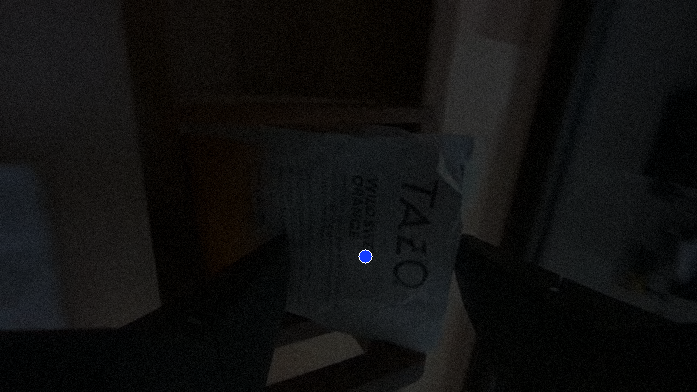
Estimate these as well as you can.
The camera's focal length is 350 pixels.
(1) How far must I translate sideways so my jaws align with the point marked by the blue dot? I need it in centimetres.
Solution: left by 0.5 centimetres
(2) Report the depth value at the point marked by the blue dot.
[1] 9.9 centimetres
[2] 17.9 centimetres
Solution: 1
